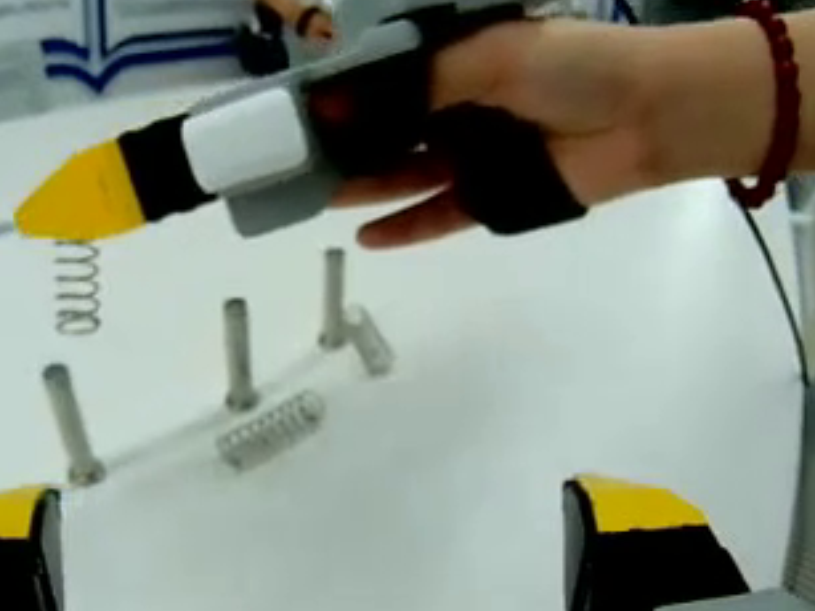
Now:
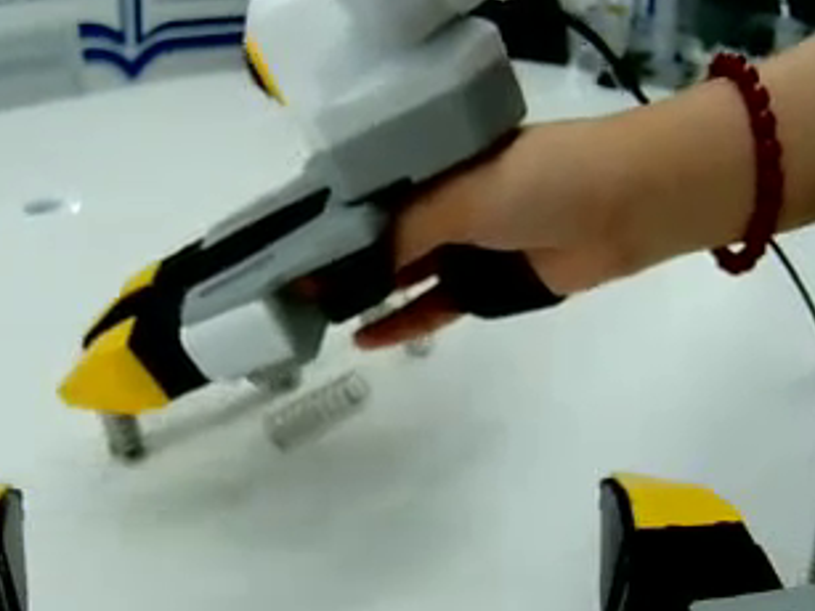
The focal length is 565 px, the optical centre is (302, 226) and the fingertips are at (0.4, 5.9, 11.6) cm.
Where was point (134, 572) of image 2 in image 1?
[98, 594]
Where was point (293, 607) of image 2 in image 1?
out of view
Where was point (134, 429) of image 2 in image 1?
[91, 452]
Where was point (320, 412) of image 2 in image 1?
[276, 432]
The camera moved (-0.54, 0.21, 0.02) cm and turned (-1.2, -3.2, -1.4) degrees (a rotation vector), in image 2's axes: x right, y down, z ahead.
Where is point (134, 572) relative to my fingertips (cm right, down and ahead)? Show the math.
Match in image 1: (98, 594)
Lens distortion: too large to triangulate
Estimated depth ≈ 16.9 cm
Right of the camera ≈ -6.0 cm
Down from the camera ≈ 12.4 cm
From the fingertips = (right, down, depth) − fingertips = (-6.0, 12.4, 16.9) − (0.4, 5.9, 11.6) = (-6.4, 6.5, 5.3) cm
Would closing now pinch that exact spot? no
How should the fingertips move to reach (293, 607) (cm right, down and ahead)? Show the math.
Match in image 1: out of view, so can't triangulate
Estimated depth ≈ 15.9 cm
Right of the camera ≈ -0.3 cm
Down from the camera ≈ 12.8 cm
From the fingertips = (right, down, depth) − fingertips = (-0.3, 12.8, 15.9) − (0.4, 5.9, 11.6) = (-0.7, 6.9, 4.3) cm
Would closing now pinch that exact spot? no
